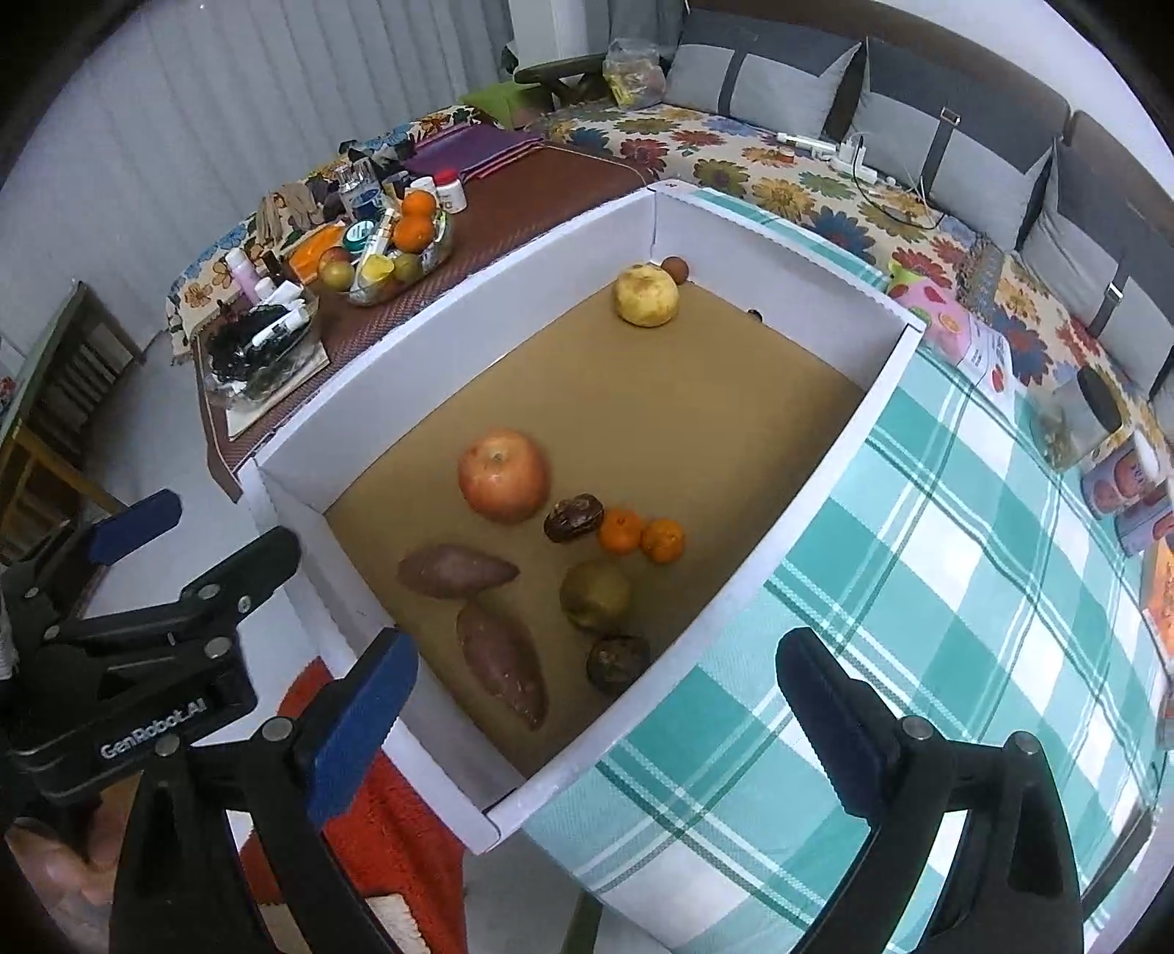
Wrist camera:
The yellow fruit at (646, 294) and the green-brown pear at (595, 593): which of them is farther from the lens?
The yellow fruit lies farther out.

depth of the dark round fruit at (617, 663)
Its depth is about 27 centimeters.

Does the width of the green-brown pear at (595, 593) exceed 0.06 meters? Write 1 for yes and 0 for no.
0

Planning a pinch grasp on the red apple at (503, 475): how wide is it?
Probably around 7 centimeters.

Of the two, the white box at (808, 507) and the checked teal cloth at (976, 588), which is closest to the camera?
Closer: the white box

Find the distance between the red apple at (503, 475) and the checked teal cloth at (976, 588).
Around 42 centimeters.

